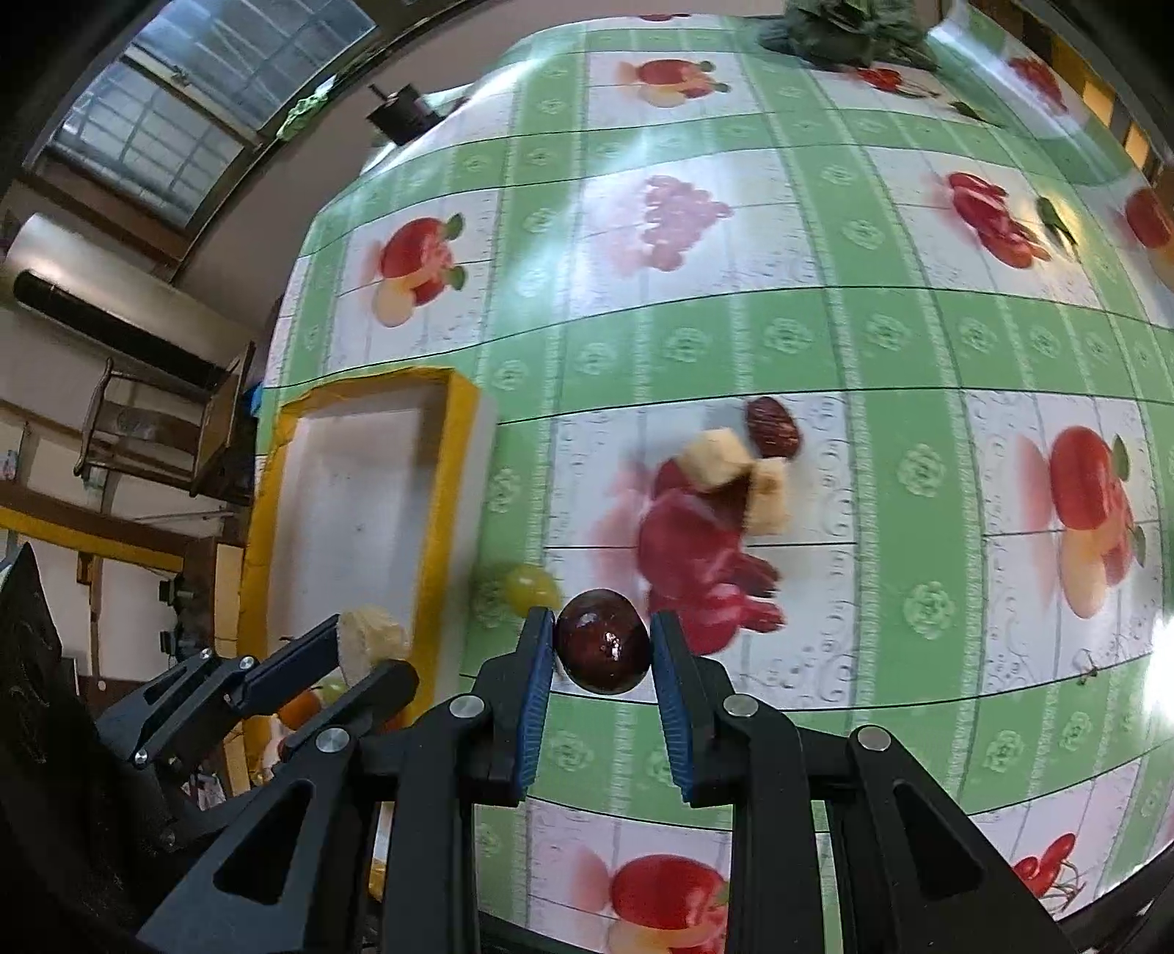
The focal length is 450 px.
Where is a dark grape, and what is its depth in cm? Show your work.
Location: (604, 641)
Edges: (561, 664), (642, 623)
Size in pixels = sqrt((642 - 561)^2 + (664 - 623)^2) = 91 px
Physical size ≈ 2.3 cm
Depth = focal length * physical size / size in pixels = 450 * 2.3 / 91 = 11.4 cm
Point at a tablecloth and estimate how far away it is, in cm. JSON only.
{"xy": [844, 346], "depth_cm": 17.9}
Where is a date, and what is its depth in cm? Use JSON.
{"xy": [771, 428], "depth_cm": 16.9}
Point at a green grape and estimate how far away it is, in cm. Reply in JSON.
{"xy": [525, 584], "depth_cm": 19.3}
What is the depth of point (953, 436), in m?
0.152
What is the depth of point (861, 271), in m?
0.181
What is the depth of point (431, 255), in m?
0.275
